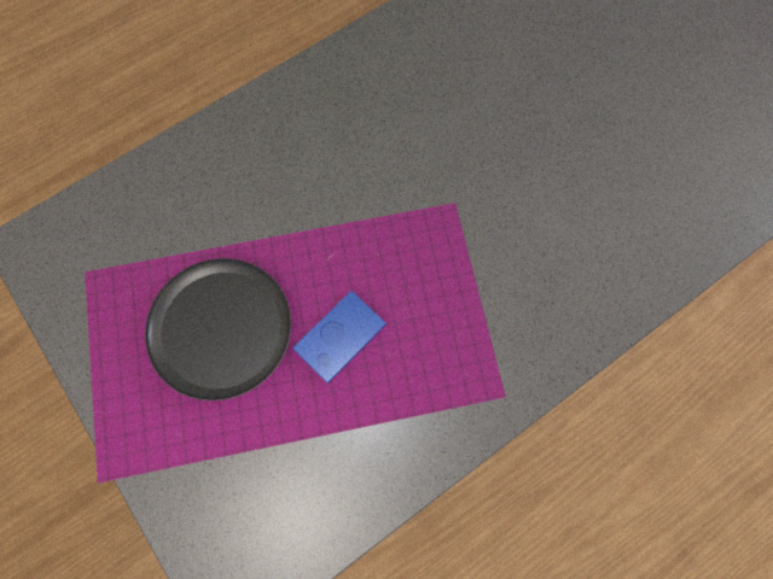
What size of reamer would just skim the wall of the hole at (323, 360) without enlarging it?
about 15 millimetres
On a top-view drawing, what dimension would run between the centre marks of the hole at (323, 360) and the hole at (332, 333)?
about 32 millimetres
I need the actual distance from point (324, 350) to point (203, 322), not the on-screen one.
about 143 millimetres
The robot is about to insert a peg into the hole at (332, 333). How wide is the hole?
about 28 millimetres
